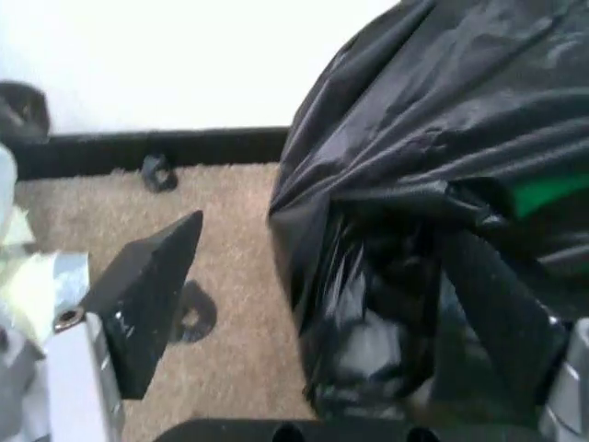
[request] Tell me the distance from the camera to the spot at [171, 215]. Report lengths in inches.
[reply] Estimated at 16.9 inches.
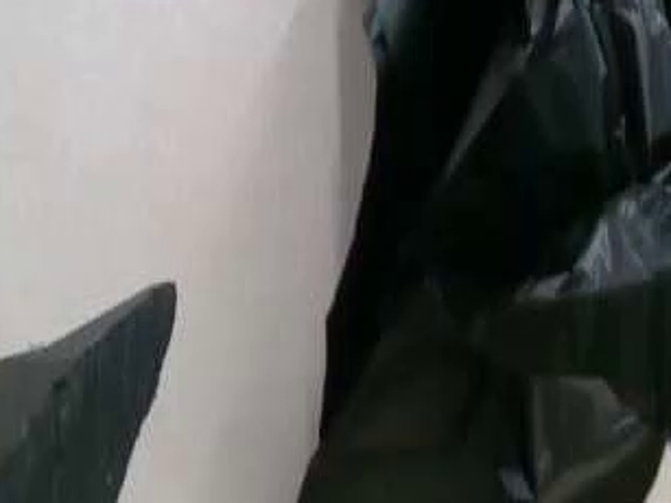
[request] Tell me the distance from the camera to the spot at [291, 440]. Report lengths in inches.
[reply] Estimated at 18.3 inches.
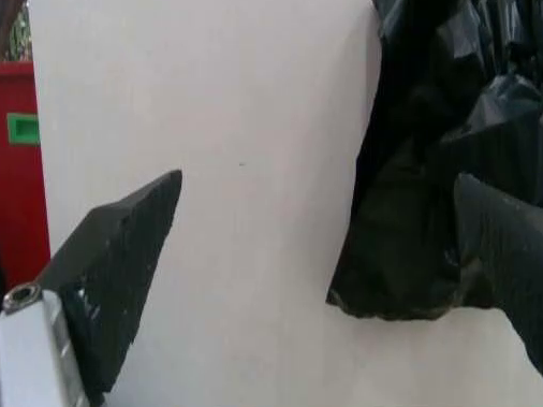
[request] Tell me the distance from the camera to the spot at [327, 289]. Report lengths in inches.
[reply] Estimated at 21.7 inches.
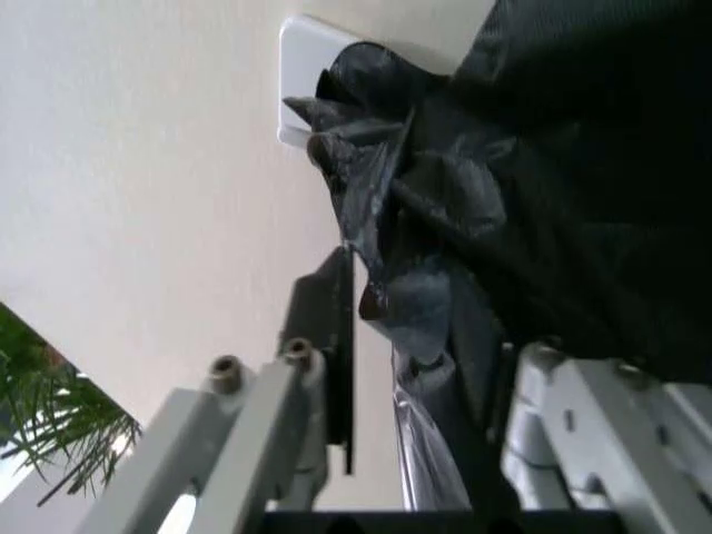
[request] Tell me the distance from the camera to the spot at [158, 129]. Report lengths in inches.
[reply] Estimated at 9.7 inches.
